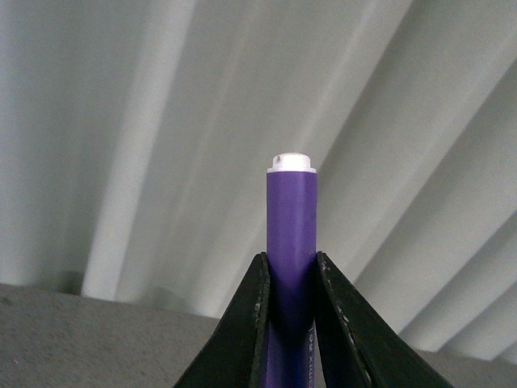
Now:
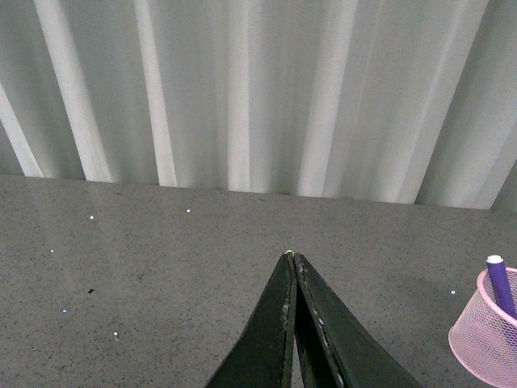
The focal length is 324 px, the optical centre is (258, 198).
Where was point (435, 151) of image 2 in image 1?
hidden
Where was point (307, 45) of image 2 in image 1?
[106, 98]
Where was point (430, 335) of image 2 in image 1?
out of view
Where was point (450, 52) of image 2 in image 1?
hidden
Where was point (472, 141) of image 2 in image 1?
hidden
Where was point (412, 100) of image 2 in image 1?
[243, 210]
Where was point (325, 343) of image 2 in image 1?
on the gripper
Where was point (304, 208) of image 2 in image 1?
[70, 322]
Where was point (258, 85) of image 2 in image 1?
[9, 135]
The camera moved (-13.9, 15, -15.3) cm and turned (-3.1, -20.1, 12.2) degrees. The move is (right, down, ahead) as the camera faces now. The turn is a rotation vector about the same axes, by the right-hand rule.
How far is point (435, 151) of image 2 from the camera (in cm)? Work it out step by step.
In image 1: hidden, so can't triangulate
Estimated depth: about 61.2 cm
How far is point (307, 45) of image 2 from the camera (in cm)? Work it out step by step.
In image 1: (106, 98)
Lens distortion: small
Without the rotation = (106, 98) rotated by (3.1, 20.1, -12.2) degrees = (210, 110)
Parallax in x = 210 - 307 = -97 px
Pixels from centre = 210 - 258 = -48 px
Depth = (focal length * move right - pixels from centre * move ahead) / parallax = (324 * (-13.9) - (-48) * (-15.3)) / (-97) = (-4503.6 - 734.4) / (-97) = -5238 / (-97) = 54.0 cm
